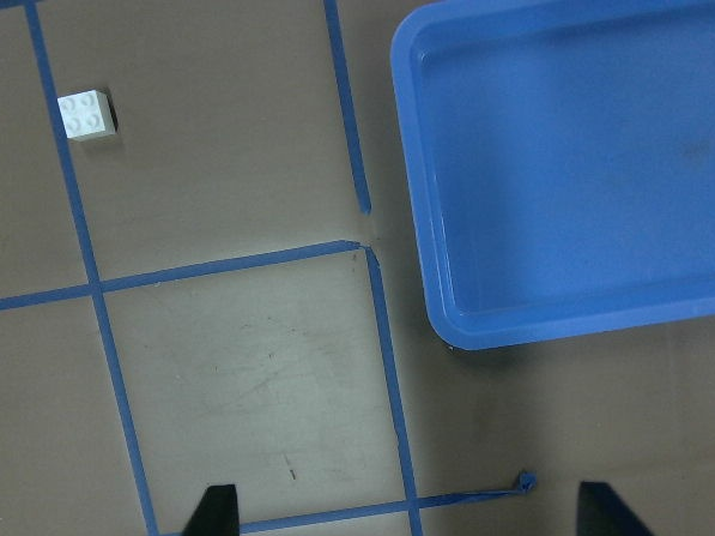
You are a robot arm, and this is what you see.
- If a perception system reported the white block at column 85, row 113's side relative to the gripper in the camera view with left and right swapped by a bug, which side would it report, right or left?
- Right.
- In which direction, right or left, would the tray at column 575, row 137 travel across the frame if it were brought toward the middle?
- Left.
